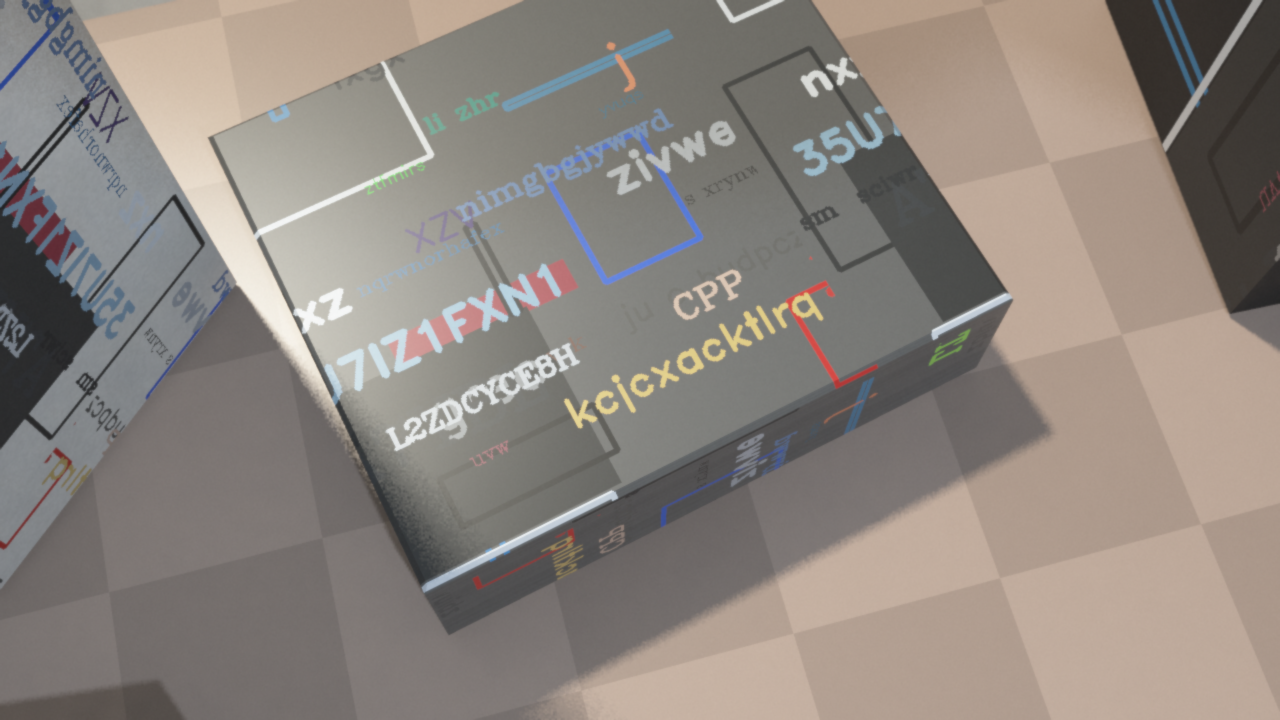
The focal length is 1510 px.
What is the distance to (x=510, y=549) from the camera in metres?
0.185

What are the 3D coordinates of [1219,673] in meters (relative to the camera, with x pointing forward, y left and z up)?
(0.204, -0.078, -0.042)

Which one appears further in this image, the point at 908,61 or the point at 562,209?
the point at 908,61

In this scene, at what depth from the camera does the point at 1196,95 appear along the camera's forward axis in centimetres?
22.0

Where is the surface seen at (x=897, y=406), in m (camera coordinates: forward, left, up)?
(0.217, -0.037, -0.007)

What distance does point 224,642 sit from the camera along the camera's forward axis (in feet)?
0.676

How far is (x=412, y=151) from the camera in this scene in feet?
0.674

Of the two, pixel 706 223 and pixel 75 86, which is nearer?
pixel 75 86

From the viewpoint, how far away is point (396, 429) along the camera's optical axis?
19.0 cm

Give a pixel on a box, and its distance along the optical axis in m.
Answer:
[603, 272], 0.199 m

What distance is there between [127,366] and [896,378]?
0.346ft

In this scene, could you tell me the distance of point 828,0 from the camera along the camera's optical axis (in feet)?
0.803

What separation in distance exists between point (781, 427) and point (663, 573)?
0.095 feet

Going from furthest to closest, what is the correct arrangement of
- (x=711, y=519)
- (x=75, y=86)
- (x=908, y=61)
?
(x=908, y=61) > (x=711, y=519) > (x=75, y=86)

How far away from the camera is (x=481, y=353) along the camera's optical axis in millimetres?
194

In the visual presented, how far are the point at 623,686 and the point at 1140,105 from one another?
0.398 feet

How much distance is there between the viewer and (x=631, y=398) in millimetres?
192

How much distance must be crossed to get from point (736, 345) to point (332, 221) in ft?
0.185
